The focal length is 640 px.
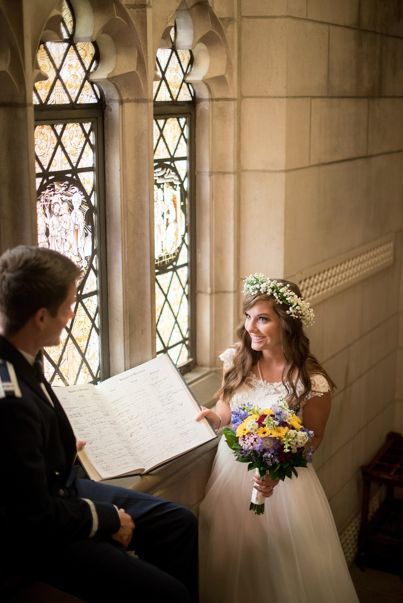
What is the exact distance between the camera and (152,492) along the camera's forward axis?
2564 mm

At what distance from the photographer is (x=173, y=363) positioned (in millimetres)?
2799

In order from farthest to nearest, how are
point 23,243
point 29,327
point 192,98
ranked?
point 192,98 > point 23,243 > point 29,327

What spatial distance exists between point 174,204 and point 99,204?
601 mm

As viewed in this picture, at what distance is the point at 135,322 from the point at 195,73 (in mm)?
1298

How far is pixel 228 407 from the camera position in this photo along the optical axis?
3004 millimetres

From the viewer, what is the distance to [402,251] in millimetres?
5223

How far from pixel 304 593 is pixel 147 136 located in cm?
206

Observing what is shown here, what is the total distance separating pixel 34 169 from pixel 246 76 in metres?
1.54

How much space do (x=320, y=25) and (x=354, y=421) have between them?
266 centimetres

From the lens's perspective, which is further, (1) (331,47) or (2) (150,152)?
(1) (331,47)

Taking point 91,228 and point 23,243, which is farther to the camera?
point 91,228

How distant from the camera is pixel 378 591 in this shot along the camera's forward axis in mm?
4379

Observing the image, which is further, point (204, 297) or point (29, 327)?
point (204, 297)

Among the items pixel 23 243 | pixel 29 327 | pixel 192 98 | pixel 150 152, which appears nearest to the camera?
pixel 29 327

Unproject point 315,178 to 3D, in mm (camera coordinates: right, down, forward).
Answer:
(651, -701, 3668)

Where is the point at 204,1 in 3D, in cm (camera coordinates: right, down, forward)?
(1, -140, 299)

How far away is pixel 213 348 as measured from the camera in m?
3.57

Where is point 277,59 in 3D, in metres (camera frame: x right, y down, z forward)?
(0.38, -1.22, 3.22)

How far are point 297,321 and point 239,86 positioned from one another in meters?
1.31

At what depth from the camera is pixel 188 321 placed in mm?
3545

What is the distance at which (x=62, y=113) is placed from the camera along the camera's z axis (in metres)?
2.54

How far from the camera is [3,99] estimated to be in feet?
7.12
